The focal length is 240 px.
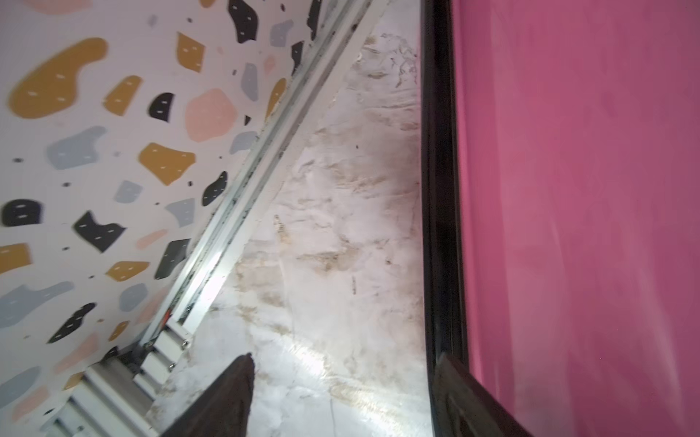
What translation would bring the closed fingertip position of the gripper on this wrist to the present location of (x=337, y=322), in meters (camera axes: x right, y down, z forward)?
(-0.009, 0.042, 0.156)

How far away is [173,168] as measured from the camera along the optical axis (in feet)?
0.838

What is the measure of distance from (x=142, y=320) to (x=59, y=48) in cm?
28.4

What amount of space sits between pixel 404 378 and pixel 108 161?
0.317 metres

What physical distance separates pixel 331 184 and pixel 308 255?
2.97 inches

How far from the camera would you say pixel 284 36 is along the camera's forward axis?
0.958ft

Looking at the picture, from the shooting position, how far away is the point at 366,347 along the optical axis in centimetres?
24.6

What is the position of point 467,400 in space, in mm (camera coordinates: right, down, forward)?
(35, 47, 70)

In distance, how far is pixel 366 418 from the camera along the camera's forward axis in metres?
0.240

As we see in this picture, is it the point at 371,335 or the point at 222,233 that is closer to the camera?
the point at 371,335

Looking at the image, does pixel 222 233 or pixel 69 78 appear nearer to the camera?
pixel 69 78

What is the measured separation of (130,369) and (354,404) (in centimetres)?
26.7

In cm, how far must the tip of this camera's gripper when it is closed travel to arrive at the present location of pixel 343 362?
17.1

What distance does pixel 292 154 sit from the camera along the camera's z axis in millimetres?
278

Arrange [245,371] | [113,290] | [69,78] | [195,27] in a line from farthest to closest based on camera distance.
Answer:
[113,290]
[195,27]
[69,78]
[245,371]

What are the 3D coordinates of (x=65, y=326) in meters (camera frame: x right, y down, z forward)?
(-0.271, 0.091, 0.235)

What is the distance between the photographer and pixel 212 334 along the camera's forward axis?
26.8 cm

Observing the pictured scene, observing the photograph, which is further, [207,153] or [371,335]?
[207,153]

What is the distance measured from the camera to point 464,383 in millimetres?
75

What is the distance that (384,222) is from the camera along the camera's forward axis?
254mm

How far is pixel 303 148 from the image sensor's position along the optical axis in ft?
0.901

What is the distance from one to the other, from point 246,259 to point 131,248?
11.5 centimetres

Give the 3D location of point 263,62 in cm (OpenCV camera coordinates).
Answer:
(-9.7, -17.7, 28.5)

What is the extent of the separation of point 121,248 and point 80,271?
33 millimetres

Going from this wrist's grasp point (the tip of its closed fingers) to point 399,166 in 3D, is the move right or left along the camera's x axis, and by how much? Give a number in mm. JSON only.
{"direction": "right", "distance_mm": 56}

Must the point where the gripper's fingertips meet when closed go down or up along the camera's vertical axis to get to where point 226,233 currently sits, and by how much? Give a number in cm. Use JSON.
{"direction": "up", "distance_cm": 4.2}

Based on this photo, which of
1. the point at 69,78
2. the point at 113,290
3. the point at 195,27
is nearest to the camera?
the point at 69,78
